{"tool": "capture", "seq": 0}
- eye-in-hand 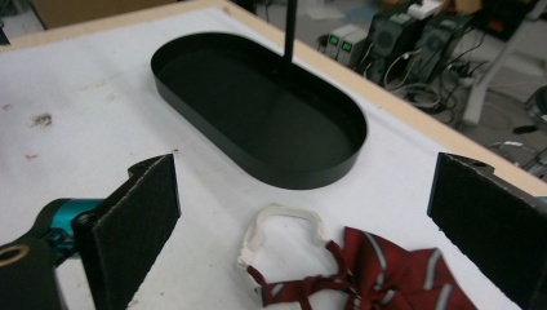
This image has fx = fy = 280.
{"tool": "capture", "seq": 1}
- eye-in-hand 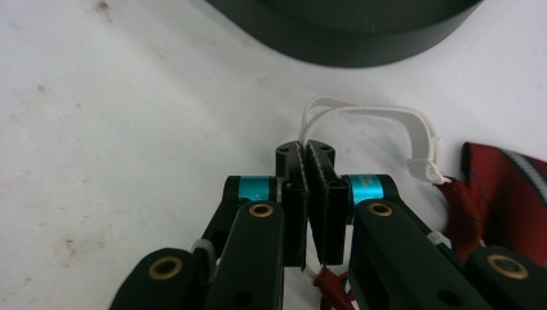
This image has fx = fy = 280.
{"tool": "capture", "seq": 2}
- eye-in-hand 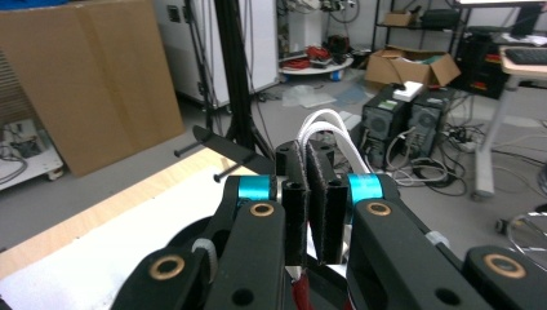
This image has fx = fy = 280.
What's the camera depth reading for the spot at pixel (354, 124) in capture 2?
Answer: 170.0cm
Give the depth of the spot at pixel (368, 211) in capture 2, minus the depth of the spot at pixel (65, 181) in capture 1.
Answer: -6.1cm
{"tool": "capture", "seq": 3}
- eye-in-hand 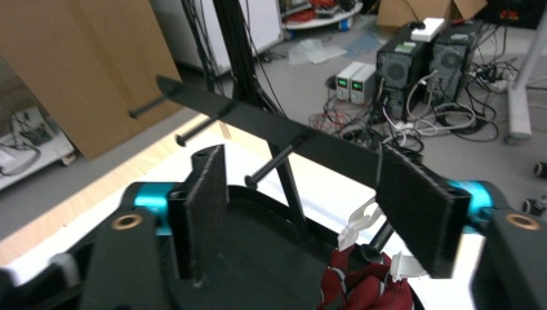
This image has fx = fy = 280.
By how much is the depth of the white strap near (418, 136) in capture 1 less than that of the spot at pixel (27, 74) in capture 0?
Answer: 23.8cm
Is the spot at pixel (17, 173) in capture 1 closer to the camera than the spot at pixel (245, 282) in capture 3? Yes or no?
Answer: yes
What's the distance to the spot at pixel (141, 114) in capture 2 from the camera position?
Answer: 177.7cm
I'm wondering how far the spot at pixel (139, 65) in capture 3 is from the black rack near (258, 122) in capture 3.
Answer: 172.7cm
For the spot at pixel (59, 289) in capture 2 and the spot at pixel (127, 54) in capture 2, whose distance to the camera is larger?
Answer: the spot at pixel (127, 54) in capture 2
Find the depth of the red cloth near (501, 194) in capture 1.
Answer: 11.4cm
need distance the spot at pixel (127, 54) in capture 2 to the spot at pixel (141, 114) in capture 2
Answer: 36.4cm
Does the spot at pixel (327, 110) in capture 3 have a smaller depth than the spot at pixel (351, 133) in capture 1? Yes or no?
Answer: no
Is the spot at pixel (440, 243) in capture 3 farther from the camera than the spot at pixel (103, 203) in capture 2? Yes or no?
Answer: no
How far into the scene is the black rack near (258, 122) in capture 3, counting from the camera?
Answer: 17.8cm
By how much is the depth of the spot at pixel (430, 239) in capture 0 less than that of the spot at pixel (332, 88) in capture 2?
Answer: 238.5cm
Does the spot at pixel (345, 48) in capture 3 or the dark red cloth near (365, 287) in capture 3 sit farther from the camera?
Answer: the spot at pixel (345, 48) in capture 3
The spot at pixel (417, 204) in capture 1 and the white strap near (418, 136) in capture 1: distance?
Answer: 3.0cm
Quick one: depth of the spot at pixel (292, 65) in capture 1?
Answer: 13.6cm
